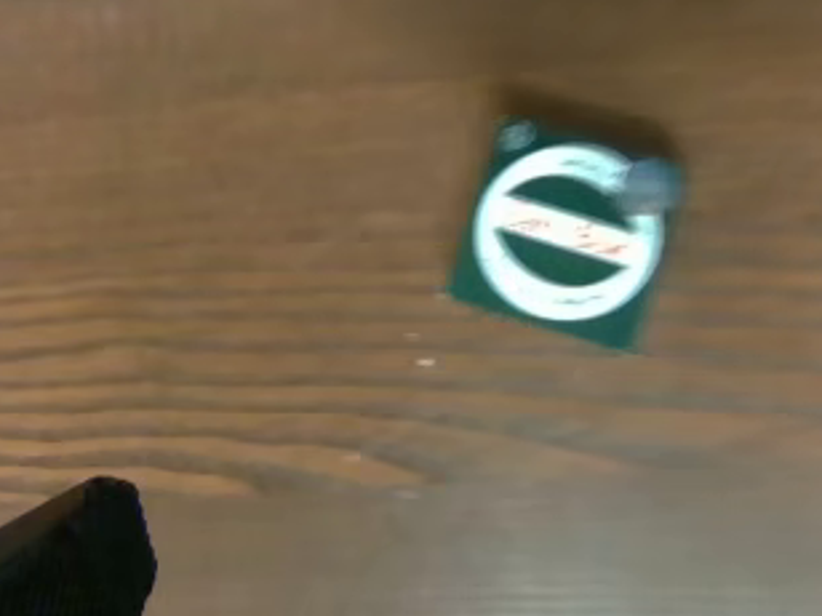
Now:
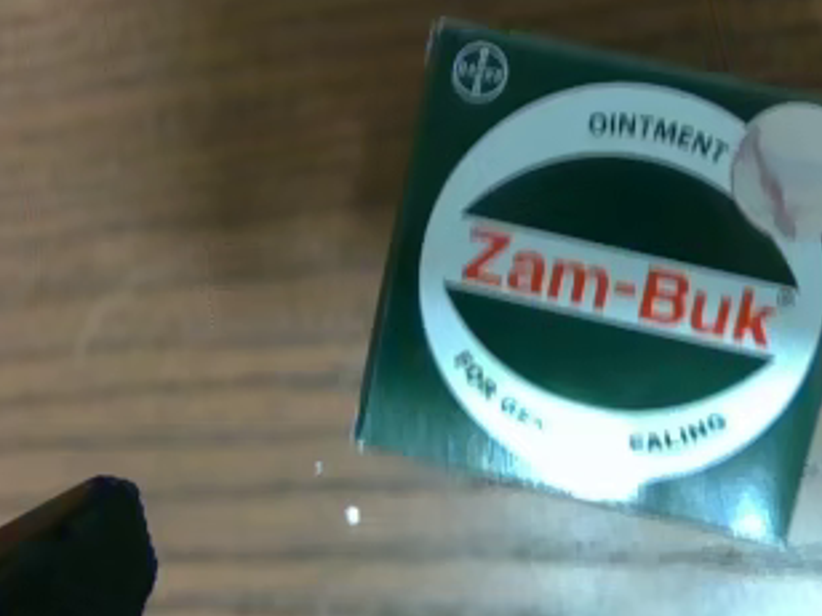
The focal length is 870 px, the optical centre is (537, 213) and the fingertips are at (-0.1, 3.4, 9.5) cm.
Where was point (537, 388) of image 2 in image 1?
[528, 274]
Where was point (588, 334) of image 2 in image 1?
[552, 251]
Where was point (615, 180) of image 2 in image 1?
[568, 185]
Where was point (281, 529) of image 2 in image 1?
[388, 369]
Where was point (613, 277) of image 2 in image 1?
[564, 226]
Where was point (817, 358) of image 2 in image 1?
[649, 267]
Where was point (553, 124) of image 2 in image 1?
[545, 160]
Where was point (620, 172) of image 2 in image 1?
[571, 182]
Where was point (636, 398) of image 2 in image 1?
[570, 281]
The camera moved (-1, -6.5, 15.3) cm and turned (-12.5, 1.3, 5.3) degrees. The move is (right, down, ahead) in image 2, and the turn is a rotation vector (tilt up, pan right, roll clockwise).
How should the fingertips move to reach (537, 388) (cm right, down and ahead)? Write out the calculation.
Match in image 1: (528, 274)
Lens distortion: small
Without the rotation = (528, 274) rotated by (12.5, -1.3, -5.3) degrees = (505, 85)
Disparity in y = 85 - 388 = -303 px
Pixels from centre = 85 - 213 = -128 px
Depth = (focal length × move down - pixels from centre × move ahead) / disparity = (870 × (-6.5) - (-128) × 15.3) / (-303) = (-5655 - (-1958.4)) / (-303) = -3696.6 / (-303) = 12.2 cm
Right of the camera = (x - centre x) × depth / focal length = (537 - 537) × 12.2 / 870 = 0.0 cm
Down from the camera = (y - centre y) × depth / focal length = (388 - 213) × 12.2 / 870 = 2.5 cm
Offset = (right, down, depth) - fingertips = (0.0, 2.5, 12.2) - (-0.1, 3.4, 9.5) = (0.1, -0.9, 2.7) cm
Is that point where the fingertips would close? no
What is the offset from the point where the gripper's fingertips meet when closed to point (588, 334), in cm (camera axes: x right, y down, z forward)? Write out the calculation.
Match in image 1: (552, 251)
Lens distortion: small
Without the rotation = (552, 251) rotated by (12.5, -1.3, -5.3) degrees = (527, 59)
Disparity in y = 59 - 334 = -275 px
Pixels from centre = 59 - 213 = -154 px
Depth = (focal length × move down - pixels from centre × move ahead) / disparity = (870 × (-6.5) - (-154) × 15.3) / (-275) = (-5655 - (-2356.2)) / (-275) = -3298.8 / (-275) = 12.0 cm
Right of the camera = (x - centre x) × depth / focal length = (588 - 537) × 12.0 / 870 = 0.7 cm
Down from the camera = (y - centre y) × depth / focal length = (334 - 213) × 12.0 / 870 = 1.7 cm
Offset = (right, down, depth) - fingertips = (0.7, 1.7, 12.0) - (-0.1, 3.4, 9.5) = (0.8, -1.7, 2.5) cm
Is that point where the fingertips would close? no
